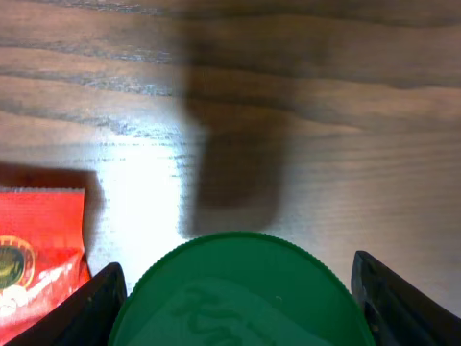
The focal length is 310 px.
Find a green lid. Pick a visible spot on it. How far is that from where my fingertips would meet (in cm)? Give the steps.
Where the fingertips would meet: at (229, 286), depth: about 9.5 cm
Green lid: at (238, 289), depth: about 7.1 cm
Ahead = object depth - fingertip depth = 7.1 - 9.5 = -2.4 cm
Right of the fingertips: about 0.2 cm
Down from the fingertips: about -0.8 cm
Straight-line distance = sqrt(ahead^2 + right^2 + down^2) = sqrt((-2.4)^2 + 0.2^2 + (-0.8)^2) = 2.5 cm
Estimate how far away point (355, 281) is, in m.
0.075
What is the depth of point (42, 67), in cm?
13.0
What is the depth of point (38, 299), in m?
0.145
